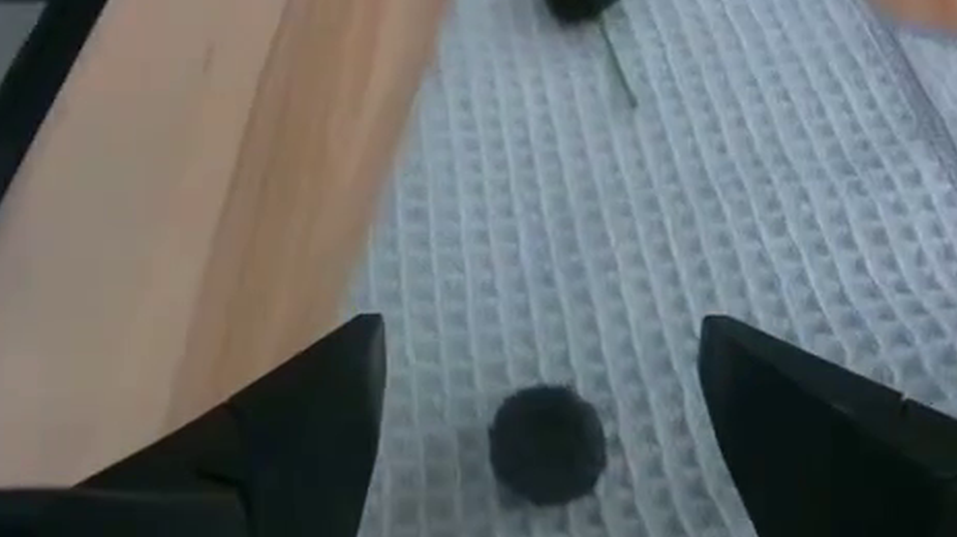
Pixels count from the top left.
the dark berry seen at 546,445 fingertip range - 2.3 centimeters.
